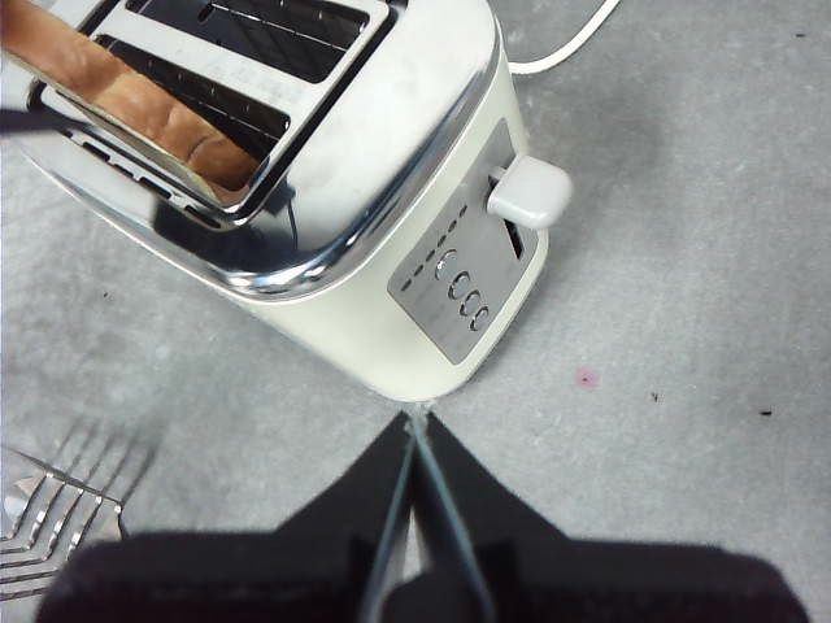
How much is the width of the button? 3.0 cm
